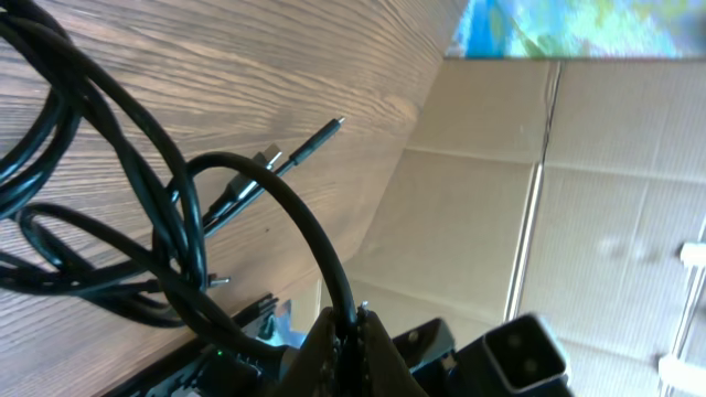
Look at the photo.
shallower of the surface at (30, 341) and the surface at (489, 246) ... the surface at (30, 341)
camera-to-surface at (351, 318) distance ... 0.084 m
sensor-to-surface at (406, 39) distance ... 0.601 m
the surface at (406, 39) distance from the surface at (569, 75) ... 0.392 m
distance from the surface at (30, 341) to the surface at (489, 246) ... 0.818 m
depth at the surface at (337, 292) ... 0.087 m
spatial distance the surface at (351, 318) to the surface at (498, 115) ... 0.824 m
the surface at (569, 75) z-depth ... 0.745 m
